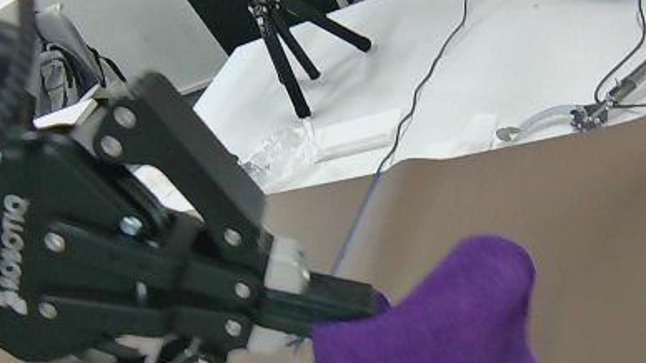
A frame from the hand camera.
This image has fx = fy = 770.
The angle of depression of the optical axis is 28°.
